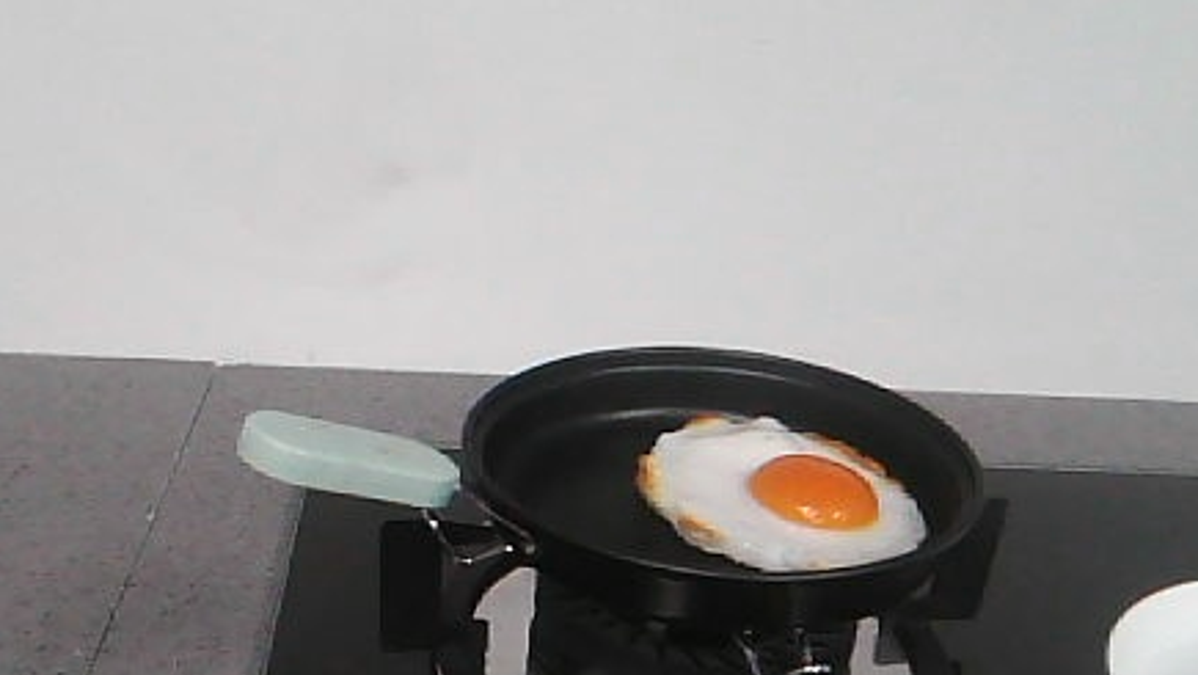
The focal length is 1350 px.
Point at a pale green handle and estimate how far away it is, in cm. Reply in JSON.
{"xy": [301, 450], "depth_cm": 36.3}
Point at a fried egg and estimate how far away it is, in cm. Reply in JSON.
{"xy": [772, 497], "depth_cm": 43.1}
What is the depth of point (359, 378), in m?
0.704
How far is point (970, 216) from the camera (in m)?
0.682
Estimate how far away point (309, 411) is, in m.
0.662
